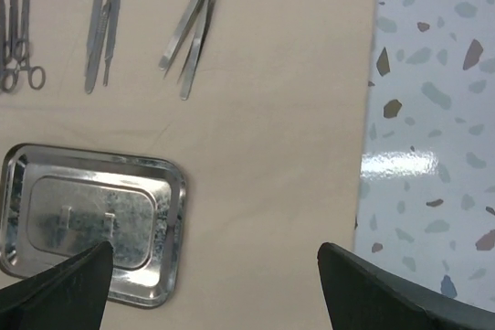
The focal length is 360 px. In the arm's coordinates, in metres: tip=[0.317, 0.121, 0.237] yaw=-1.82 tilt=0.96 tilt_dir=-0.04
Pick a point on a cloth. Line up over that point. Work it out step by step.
Cloth: pixel (264, 138)
Spot straight below the gripper: (279, 238)
Error right in the picture ≈ -0.014 m
Error up in the picture ≈ 0.102 m
Picture right, in the arm's axes = (cos(yaw), sin(yaw)) = (cos(-1.82), sin(-1.82)) = (-0.247, -0.969)
Picture up, in the arm's axes = (-sin(yaw), cos(yaw)) = (0.969, -0.247)
Move = error right × picture right + error up × picture up = -0.014 × (-0.247, -0.969) + 0.102 × (0.969, -0.247) = (0.102, -0.012) m
New position = tip + move = (0.317, 0.121) + (0.102, -0.012) = (0.419, 0.109) m
Length of the move = √(0.102² + (-0.012)²) = 0.103 m
Already lined up (within 0.02 m)? 0.103 ≥ 0.02, so no
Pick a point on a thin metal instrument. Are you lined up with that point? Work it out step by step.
Thin metal instrument: pixel (110, 47)
Spot straight below the gripper: (279, 238)
Error right in the picture ≈ -0.189 m
Error up in the picture ≈ 0.219 m
Picture right, in the arm's axes = (cos(yaw), sin(yaw)) = (cos(-1.82), sin(-1.82)) = (-0.247, -0.969)
Picture up, in the arm's axes = (-sin(yaw), cos(yaw)) = (0.969, -0.247)
Move = error right × picture right + error up × picture up = -0.189 × (-0.247, -0.969) + 0.219 × (0.969, -0.247) = (0.259, 0.129) m
New position = tip + move = (0.317, 0.121) + (0.259, 0.129) = (0.576, 0.250) m
Length of the move = √(0.259² + 0.129²) = 0.289 m
Lined up (within 0.02 m)? 0.289 ≥ 0.02, so no
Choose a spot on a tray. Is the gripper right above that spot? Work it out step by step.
Tray: pixel (68, 200)
Spot straight below the gripper: (279, 238)
Error right in the picture ≈ -0.248 m
Error up in the picture ≈ 0.043 m
Picture right, in the arm's axes = (cos(yaw), sin(yaw)) = (cos(-1.82), sin(-1.82)) = (-0.247, -0.969)
Picture up, in the arm's axes = (-sin(yaw), cos(yaw)) = (0.969, -0.247)
Move = error right × picture right + error up × picture up = -0.248 × (-0.247, -0.969) + 0.043 × (0.969, -0.247) = (0.103, 0.230) m
New position = tip + move = (0.317, 0.121) + (0.103, 0.230) = (0.420, 0.351) m
Length of the move = √(0.103² + 0.230²) = 0.252 m
Lined up (within 0.02 m)? 0.252 ≥ 0.02, so no
